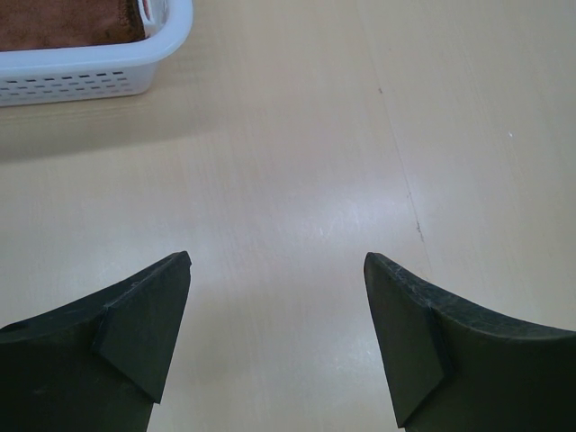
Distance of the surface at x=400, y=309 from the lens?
101 mm

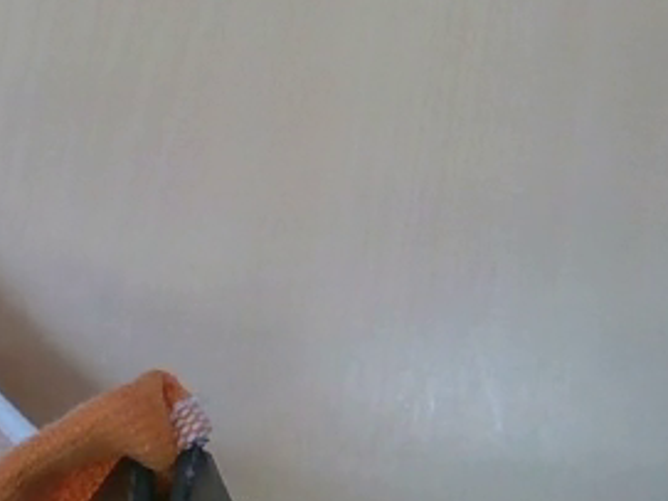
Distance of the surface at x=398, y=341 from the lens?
265 mm

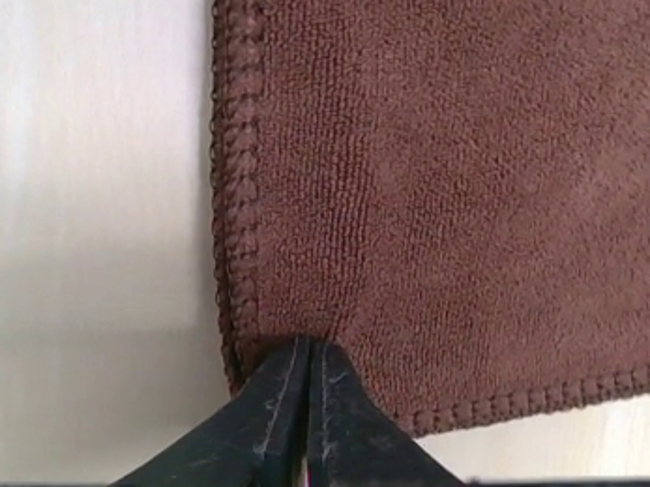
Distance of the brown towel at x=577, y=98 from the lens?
150 mm

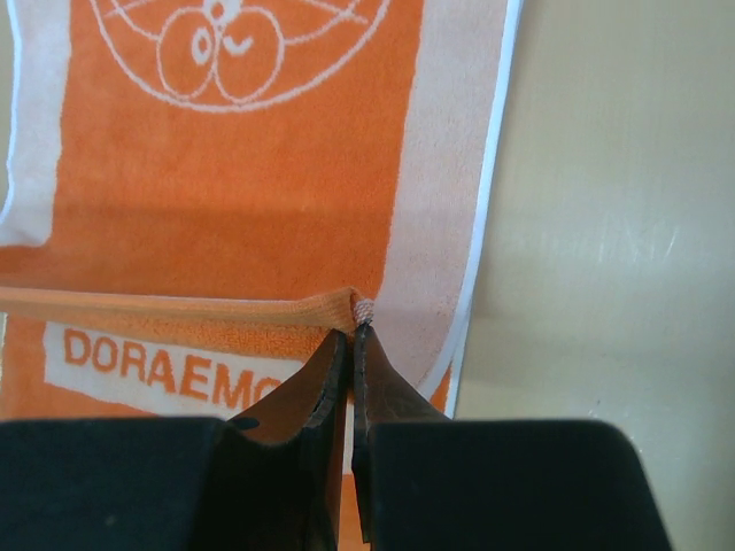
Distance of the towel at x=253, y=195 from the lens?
276 mm

